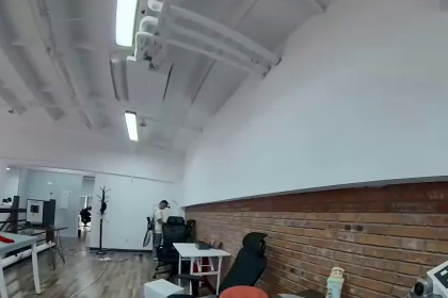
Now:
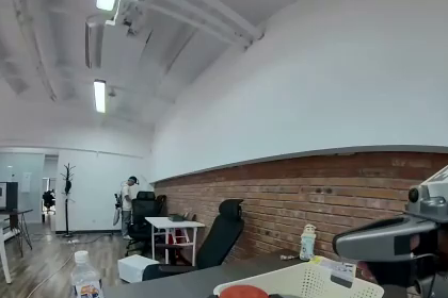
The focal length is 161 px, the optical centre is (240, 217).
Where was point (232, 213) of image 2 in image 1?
[255, 247]
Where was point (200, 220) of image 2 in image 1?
[225, 249]
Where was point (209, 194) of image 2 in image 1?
[235, 223]
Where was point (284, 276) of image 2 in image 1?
out of view
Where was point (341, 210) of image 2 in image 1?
[373, 250]
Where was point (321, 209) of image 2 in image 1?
[351, 248]
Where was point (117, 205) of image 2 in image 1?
[149, 228]
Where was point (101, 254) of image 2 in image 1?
[130, 275]
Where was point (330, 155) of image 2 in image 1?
[359, 188]
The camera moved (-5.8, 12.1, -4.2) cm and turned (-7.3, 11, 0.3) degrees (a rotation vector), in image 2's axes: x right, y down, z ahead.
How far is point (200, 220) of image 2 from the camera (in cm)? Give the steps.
Same point in image 1: (225, 249)
Lens distortion: small
Without the rotation = (225, 249) rotated by (7.3, -11, -0.3) degrees = (193, 229)
Disparity in y = 229 − 220 = 9 px, too small to triangulate
Estimated depth ≈ 217.3 cm
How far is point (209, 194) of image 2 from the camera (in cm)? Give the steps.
Same point in image 1: (235, 223)
Lens distortion: small
Without the rotation = (235, 223) rotated by (7.3, -11, -0.3) degrees = (203, 202)
Disparity in y = 202 − 194 = 8 px, too small to triangulate
Estimated depth ≈ 199.5 cm
